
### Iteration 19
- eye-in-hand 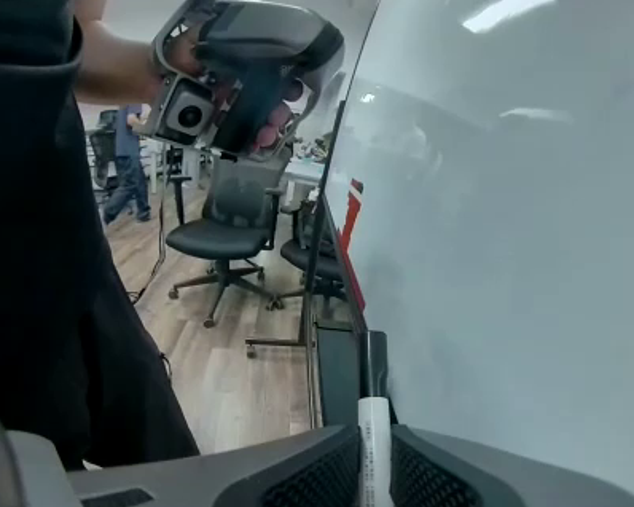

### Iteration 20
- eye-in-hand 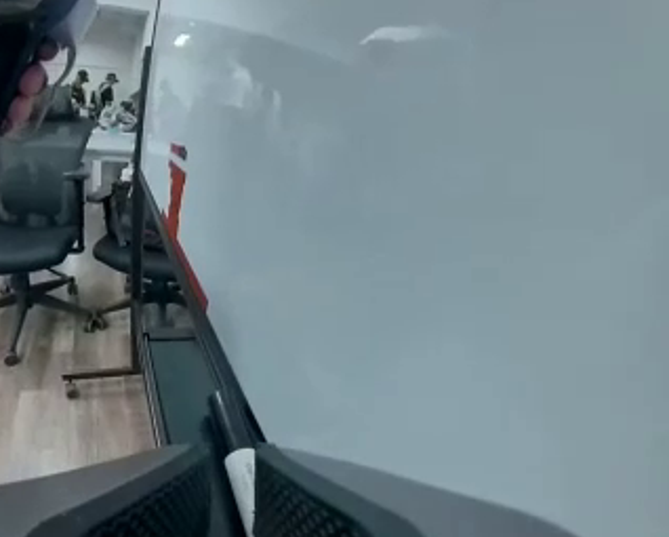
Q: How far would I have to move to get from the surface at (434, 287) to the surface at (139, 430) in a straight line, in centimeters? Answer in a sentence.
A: My estimate is 114.4 centimetres.
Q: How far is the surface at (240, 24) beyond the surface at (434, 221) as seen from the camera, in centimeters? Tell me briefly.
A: Just about 10.8 centimetres.
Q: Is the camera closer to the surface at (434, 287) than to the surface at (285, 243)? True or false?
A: true
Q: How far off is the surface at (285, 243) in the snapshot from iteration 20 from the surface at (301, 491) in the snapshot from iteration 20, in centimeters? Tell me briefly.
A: Just about 10.8 centimetres.
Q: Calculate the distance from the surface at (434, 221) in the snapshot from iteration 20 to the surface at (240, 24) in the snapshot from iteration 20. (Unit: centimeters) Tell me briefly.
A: 21.9 centimetres
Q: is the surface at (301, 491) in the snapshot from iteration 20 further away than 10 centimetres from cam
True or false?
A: false
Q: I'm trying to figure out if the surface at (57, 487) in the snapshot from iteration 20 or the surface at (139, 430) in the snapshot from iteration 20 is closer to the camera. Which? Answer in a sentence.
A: That's the surface at (57, 487) in the snapshot from iteration 20.
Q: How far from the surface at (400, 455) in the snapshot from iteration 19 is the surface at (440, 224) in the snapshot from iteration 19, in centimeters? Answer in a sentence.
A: I'd say 13.6 centimetres.
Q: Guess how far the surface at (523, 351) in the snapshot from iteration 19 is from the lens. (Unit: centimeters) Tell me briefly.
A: About 6.6 centimetres.
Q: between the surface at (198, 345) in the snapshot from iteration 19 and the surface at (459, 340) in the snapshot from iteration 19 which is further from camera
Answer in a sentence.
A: I'd go with the surface at (198, 345) in the snapshot from iteration 19.
